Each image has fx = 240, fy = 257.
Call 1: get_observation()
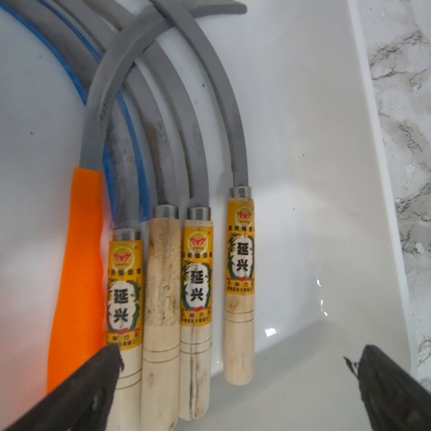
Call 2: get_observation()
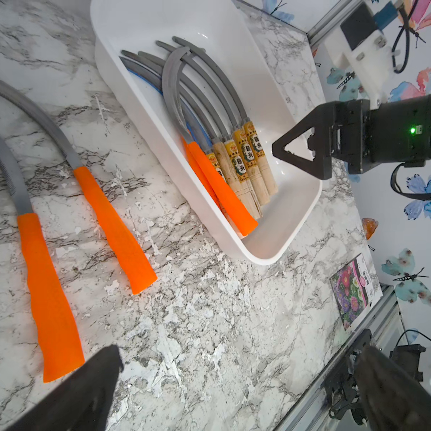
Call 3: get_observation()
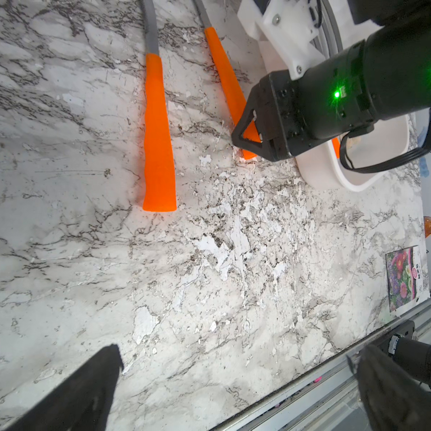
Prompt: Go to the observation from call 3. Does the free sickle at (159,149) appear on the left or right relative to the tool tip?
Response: left

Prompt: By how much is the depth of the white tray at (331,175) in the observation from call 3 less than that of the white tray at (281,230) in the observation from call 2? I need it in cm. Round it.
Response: 8

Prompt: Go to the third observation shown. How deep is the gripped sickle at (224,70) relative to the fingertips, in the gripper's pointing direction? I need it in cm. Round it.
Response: 26

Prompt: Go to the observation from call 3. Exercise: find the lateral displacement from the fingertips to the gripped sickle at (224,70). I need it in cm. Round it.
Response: left by 1

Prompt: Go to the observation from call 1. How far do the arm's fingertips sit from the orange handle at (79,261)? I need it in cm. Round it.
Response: 11

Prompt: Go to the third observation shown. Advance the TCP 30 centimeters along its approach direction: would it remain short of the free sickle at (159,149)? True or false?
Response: False

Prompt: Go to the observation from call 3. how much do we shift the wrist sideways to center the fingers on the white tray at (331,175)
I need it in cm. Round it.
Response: right by 12

